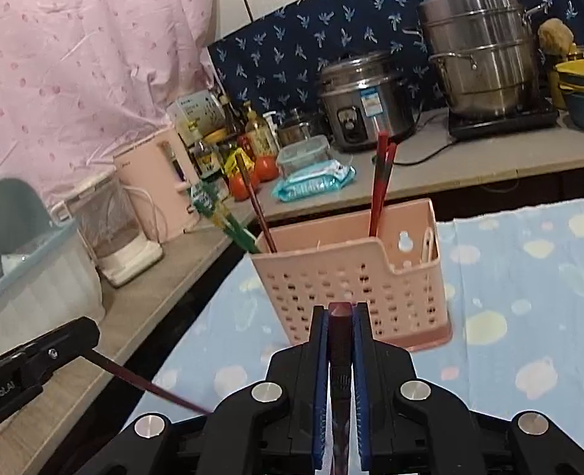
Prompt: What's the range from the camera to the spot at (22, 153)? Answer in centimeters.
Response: 70.9cm.

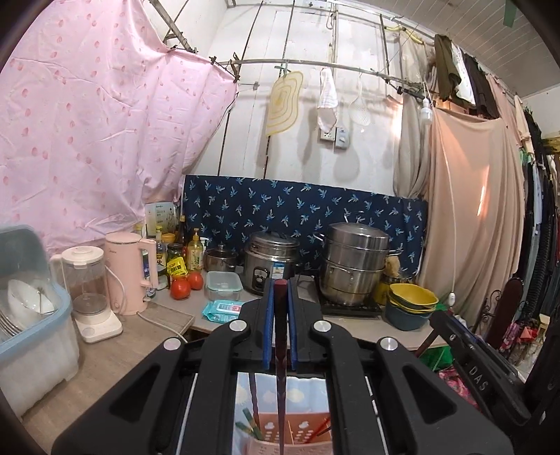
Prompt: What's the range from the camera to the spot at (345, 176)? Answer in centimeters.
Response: 121.7cm.

